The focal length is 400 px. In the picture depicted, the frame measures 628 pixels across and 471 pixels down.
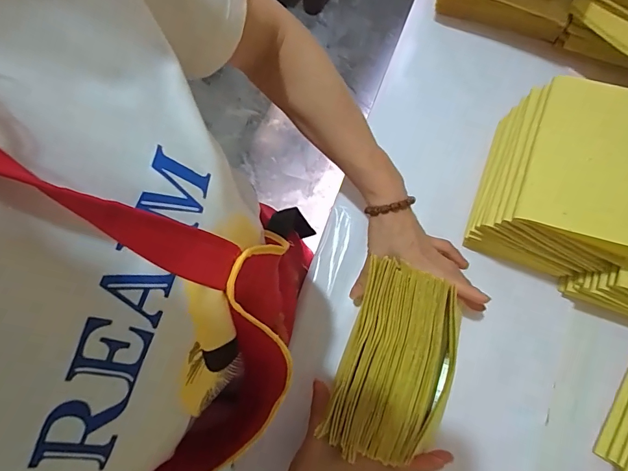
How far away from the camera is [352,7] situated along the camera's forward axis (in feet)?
5.386

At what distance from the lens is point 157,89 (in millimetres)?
202

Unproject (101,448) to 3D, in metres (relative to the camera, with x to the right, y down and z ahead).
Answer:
(-0.089, 0.090, 0.177)

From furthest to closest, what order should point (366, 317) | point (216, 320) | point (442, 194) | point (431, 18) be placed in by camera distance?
1. point (442, 194)
2. point (431, 18)
3. point (366, 317)
4. point (216, 320)

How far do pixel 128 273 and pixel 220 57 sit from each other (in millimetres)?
156

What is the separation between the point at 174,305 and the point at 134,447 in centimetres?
6.6

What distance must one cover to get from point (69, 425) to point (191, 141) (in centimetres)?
13.5

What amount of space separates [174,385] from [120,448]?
1.28 inches

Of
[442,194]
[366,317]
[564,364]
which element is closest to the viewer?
[366,317]

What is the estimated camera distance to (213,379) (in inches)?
8.75

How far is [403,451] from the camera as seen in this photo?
0.315 m

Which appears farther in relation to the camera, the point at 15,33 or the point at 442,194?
the point at 442,194

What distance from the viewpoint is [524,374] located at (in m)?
0.438

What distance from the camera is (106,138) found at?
178mm

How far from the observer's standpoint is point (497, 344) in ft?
1.486

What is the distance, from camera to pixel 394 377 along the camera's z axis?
325 millimetres

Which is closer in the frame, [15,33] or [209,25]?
[15,33]

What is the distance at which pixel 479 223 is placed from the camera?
1.297 feet

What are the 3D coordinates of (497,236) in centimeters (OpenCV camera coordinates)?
(19.1, 0.1, 39.8)

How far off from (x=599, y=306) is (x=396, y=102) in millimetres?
366

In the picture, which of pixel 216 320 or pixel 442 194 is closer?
pixel 216 320

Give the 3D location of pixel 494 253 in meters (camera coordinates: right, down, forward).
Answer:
(0.209, 0.021, 0.445)

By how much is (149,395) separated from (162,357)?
17 mm
